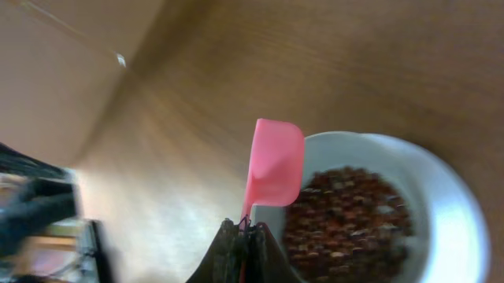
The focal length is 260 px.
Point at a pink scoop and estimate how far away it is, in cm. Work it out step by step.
Position in the image: (277, 154)
Edges: (270, 205), (283, 121)
Size in pixels = √((283 - 270)² + (205 - 121)²) = 85 px
True size ≈ 4.1 cm
Distance = focal length × true size / size in pixels = 260 × 4.1 / 85 = 12.5 cm
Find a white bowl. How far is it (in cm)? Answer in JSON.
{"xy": [449, 244], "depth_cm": 15.9}
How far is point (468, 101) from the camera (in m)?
0.210
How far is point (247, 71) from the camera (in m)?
0.413
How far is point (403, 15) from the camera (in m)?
0.272
